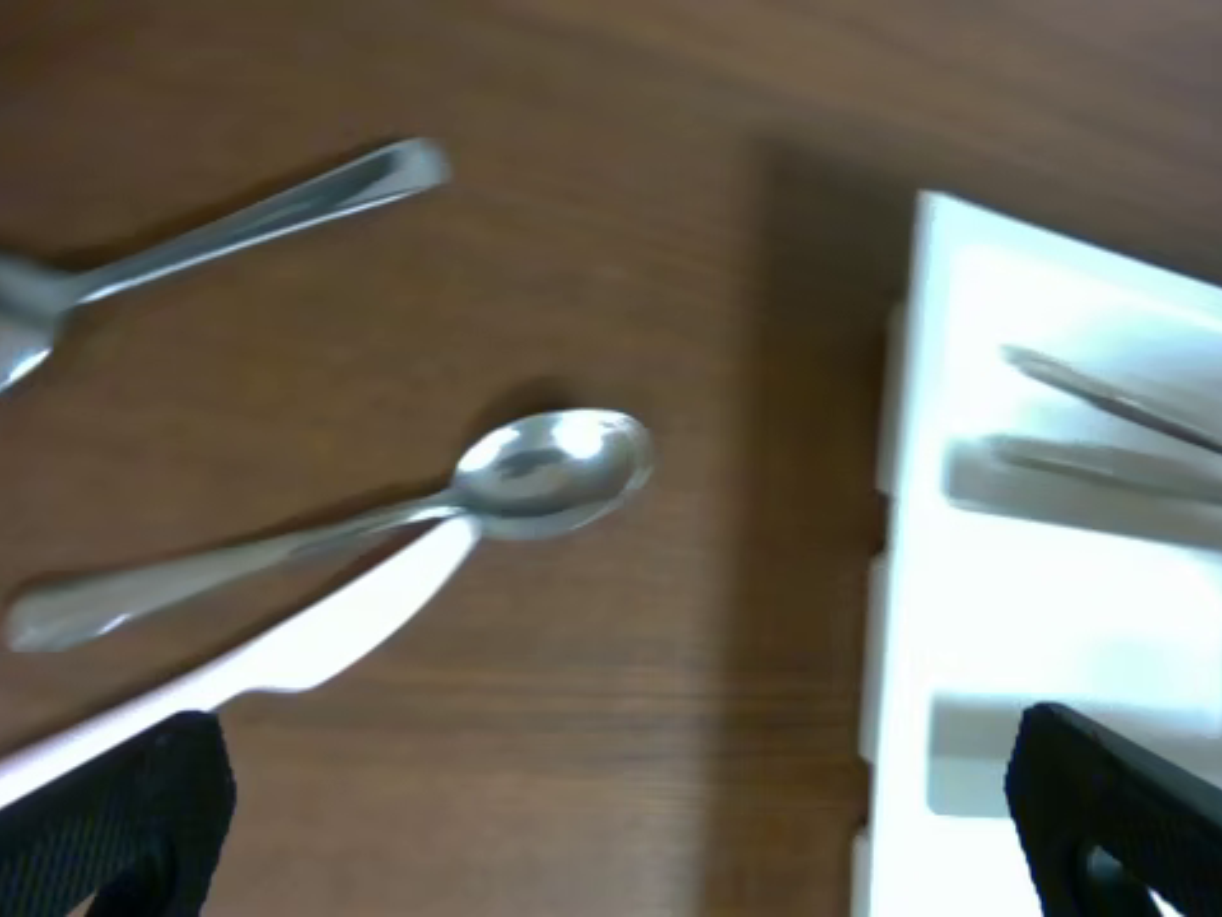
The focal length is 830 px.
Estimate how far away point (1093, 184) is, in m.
0.40
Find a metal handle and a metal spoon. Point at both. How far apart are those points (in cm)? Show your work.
Metal handle: pixel (400, 169), depth: about 28.5 cm
Metal spoon: pixel (558, 467), depth: about 28.6 cm
Gap in the image plane: about 11.7 cm
Depth gap = 28.6 - 28.5 = 0.1 cm
Total distance = sqrt(gap in the image plane^2 + depth gap^2) = sqrt(11.7^2 + 0.1^2) = 11.7 cm
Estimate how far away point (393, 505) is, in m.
0.27
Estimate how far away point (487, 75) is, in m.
0.30
